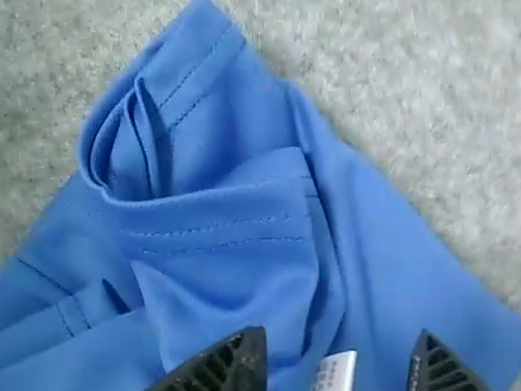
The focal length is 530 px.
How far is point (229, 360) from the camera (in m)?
0.12
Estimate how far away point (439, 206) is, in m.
0.20
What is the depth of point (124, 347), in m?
0.16
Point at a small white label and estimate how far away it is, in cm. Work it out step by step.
Pixel: (329, 380)
Endpoints: (317, 374), (351, 387)
Apparent size = sqrt((351 - 317)**2 + (387 - 374)**2) = 36 px
True size ~ 1.2 cm
Depth = focal length * true size / apparent size = 530 * 1.2 / 36 = 17.7 cm
